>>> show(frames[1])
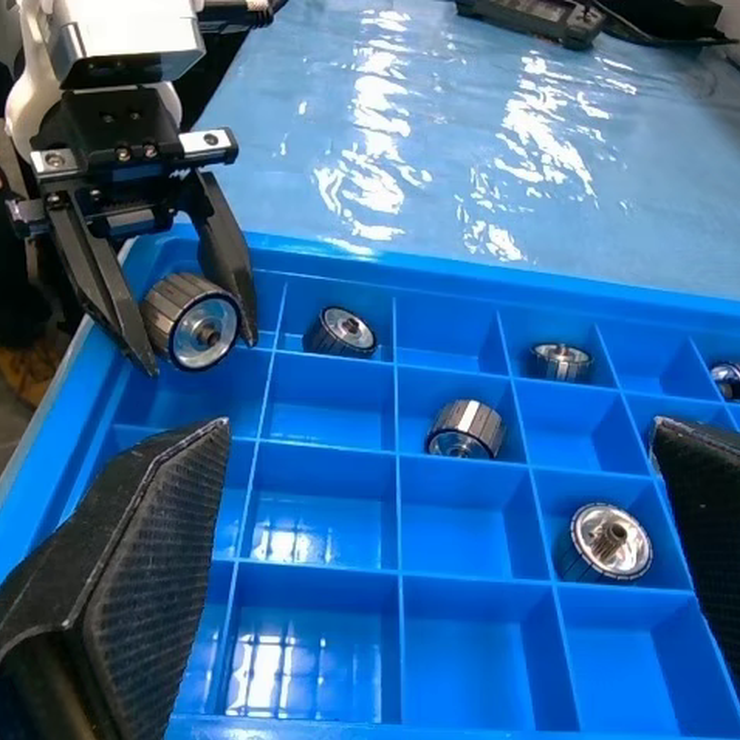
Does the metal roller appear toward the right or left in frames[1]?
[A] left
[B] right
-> [A] left
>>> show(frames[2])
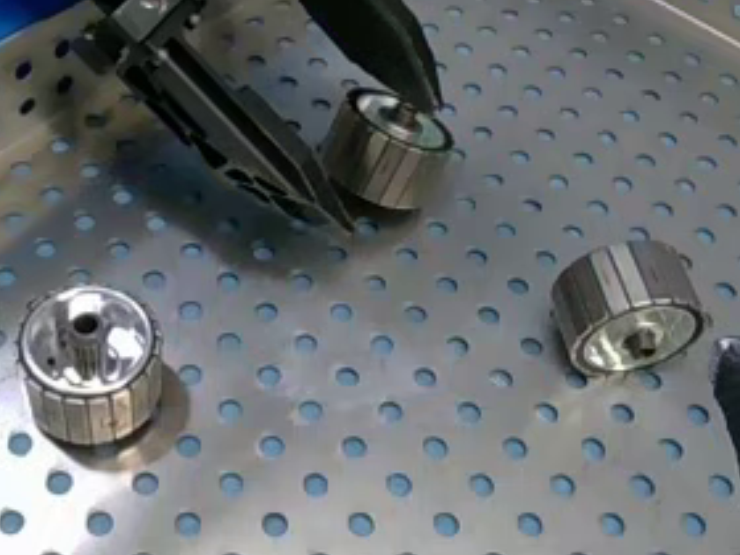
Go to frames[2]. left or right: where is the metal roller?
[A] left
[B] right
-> [B] right
